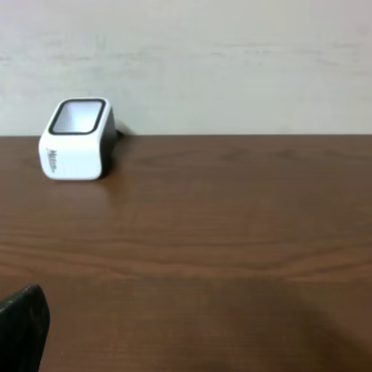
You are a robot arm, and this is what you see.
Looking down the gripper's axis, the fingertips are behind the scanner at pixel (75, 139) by 36.2 cm.
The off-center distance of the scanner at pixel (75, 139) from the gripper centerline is 17.9 cm left.
